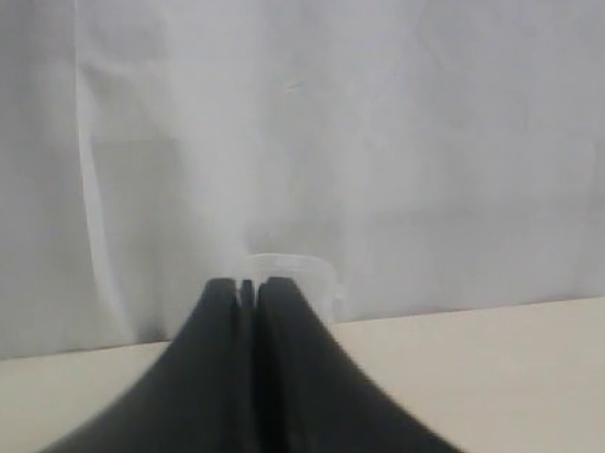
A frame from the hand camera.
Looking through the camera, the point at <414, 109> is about 27in away.
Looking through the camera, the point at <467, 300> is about 30in away.
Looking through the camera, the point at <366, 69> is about 26in away.
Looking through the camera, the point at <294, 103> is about 26in away.
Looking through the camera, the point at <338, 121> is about 26in away.
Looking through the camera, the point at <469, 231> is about 29in away.
